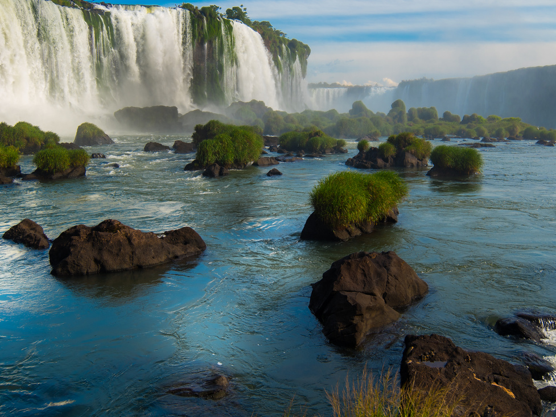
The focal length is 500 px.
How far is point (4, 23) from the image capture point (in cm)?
4977

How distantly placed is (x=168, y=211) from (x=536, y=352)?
1422 cm

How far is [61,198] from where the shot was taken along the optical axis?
21.5m

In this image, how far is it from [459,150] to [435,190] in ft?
24.3

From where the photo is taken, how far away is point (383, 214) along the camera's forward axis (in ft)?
52.5

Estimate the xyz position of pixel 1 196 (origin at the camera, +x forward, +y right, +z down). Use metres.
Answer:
(21.69, -11.55, -0.53)

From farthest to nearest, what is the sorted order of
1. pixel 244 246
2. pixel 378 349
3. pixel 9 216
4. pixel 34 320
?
pixel 9 216
pixel 244 246
pixel 34 320
pixel 378 349

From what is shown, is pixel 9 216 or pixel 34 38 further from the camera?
pixel 34 38

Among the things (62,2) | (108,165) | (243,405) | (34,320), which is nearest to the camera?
(243,405)

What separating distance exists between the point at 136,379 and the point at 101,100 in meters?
68.5

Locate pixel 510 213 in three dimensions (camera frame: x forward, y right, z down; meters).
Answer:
(18.79, 8.83, 0.17)

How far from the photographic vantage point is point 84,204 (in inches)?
792

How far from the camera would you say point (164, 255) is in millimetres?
12583

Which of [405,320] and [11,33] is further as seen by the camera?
[11,33]

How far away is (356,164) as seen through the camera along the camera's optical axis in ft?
111

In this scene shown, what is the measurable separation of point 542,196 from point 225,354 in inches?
777

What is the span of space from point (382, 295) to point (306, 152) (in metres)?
35.3

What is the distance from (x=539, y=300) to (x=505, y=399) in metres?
5.15

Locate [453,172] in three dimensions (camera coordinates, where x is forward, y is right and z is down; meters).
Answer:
(29.74, 10.56, -2.16)

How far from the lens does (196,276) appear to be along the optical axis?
11.6 metres

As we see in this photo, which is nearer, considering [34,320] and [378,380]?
[378,380]

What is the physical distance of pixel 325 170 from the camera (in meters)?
32.4

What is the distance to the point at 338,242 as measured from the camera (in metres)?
14.6
